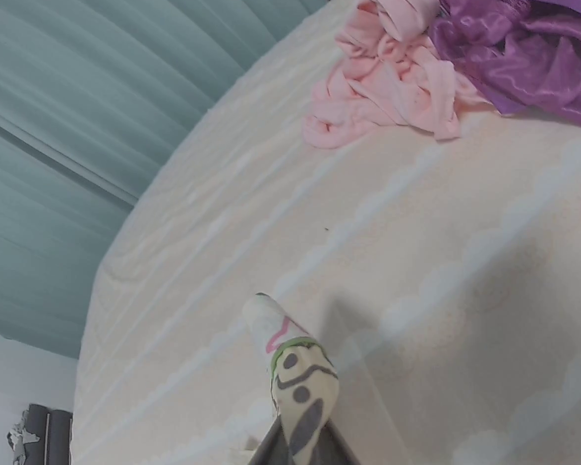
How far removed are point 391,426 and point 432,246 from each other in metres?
0.099

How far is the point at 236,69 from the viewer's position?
3.630 ft

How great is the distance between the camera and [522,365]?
76 millimetres

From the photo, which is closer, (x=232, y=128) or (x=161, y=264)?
(x=161, y=264)

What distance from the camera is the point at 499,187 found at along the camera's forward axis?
124 millimetres

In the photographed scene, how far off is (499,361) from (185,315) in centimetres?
29.0

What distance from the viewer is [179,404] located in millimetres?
206

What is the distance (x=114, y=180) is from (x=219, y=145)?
39.05 inches

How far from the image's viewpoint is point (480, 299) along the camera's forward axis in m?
0.103

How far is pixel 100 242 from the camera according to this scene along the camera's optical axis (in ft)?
4.293

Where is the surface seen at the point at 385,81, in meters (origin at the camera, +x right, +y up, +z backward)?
(0.079, 0.132, -0.201)

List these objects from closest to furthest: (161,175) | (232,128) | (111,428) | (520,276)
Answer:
(520,276)
(111,428)
(232,128)
(161,175)

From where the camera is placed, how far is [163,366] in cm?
25.6

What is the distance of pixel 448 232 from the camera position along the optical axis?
132 millimetres

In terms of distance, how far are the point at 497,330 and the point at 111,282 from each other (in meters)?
0.862

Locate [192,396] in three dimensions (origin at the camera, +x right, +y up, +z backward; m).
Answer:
(-0.094, -0.148, -0.199)

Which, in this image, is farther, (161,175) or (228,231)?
(161,175)

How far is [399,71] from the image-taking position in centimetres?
19.1

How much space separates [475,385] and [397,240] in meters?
0.092

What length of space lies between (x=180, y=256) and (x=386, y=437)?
0.348m

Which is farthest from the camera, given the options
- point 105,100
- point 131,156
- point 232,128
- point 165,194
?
point 131,156

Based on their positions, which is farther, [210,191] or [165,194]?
[165,194]

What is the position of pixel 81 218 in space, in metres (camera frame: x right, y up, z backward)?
(-1.143, 0.120, -1.192)
